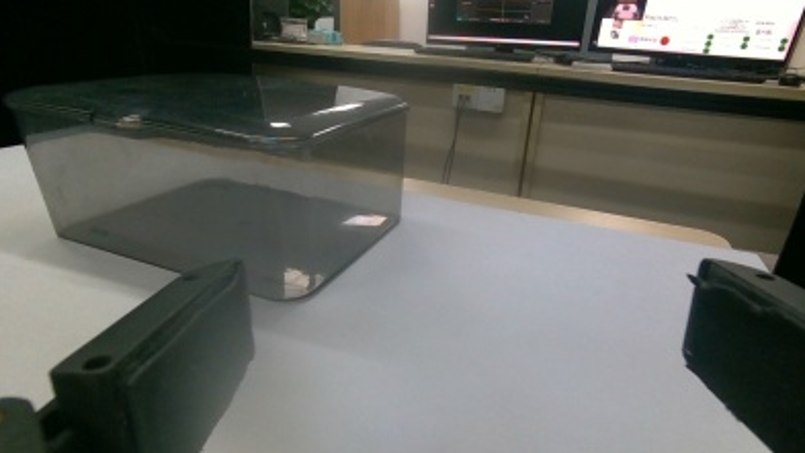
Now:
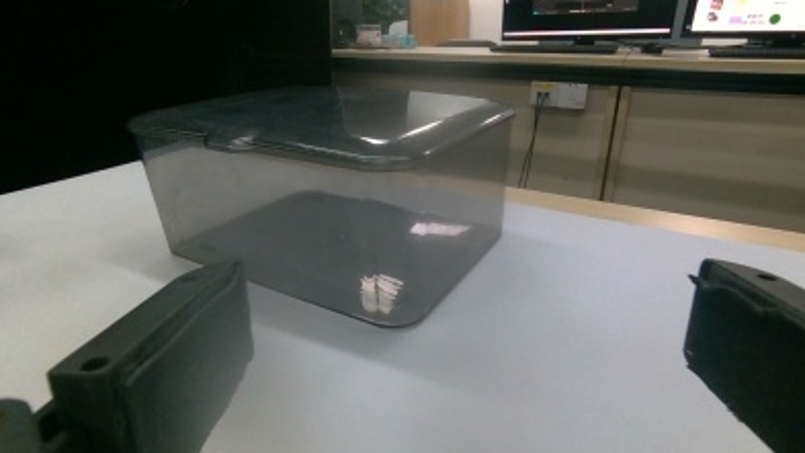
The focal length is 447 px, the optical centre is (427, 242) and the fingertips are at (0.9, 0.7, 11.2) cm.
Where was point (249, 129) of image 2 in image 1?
[140, 108]
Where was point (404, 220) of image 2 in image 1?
[305, 204]
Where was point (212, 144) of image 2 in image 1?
[98, 122]
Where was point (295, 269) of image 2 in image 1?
[193, 250]
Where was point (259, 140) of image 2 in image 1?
[149, 119]
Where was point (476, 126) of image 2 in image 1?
[369, 114]
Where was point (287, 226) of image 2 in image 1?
[183, 207]
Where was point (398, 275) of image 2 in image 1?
[292, 253]
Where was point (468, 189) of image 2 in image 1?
[365, 177]
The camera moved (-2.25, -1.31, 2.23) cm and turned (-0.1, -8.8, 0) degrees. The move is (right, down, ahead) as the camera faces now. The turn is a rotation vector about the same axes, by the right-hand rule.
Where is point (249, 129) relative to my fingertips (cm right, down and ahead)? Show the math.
In image 1: (140, 108)
Lens distortion: small, but the parallax is too slight for a reliable depth
Depth by eye: about 25.3 cm
Right of the camera = (x - centre x) * depth / focal length = (249 - 427) * 25.3 / 447 = -10.1 cm
Down from the camera = (y - centre y) * depth / focal length = (129 - 242) * 25.3 / 447 = -6.4 cm
From the fingertips = (right, down, depth) - fingertips = (-10.1, -6.4, 25.3) - (0.9, 0.7, 11.2) = (-11.0, -7.1, 14.1) cm
Between the fingers? no
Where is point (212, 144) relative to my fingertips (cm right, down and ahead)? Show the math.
In image 1: (98, 122)
Lens distortion: small, but the parallax is too slight for a reliable depth
Depth by eye: about 26.0 cm
Right of the camera = (x - centre x) * depth / focal length = (212 - 427) * 26.0 / 447 = -12.5 cm
Down from the camera = (y - centre y) * depth / focal length = (144 - 242) * 26.0 / 447 = -5.7 cm
From the fingertips = (right, down, depth) - fingertips = (-12.5, -5.7, 26.0) - (0.9, 0.7, 11.2) = (-13.4, -6.4, 14.8) cm
Between the fingers? no
